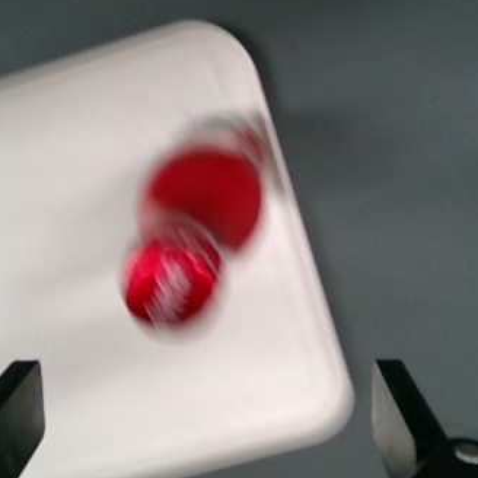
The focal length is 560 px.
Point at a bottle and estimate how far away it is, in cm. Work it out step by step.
Location: (198, 207)
Edges: (141, 195), (242, 246)
Apparent size = √((242 − 141)² + (246 − 195)²) = 113 px
True size ≈ 4.5 cm
Depth = focal length × true size / apparent size = 560 × 4.5 / 113 = 22.3 cm
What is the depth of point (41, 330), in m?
0.352
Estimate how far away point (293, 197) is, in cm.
33.4
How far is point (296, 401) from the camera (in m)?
0.362
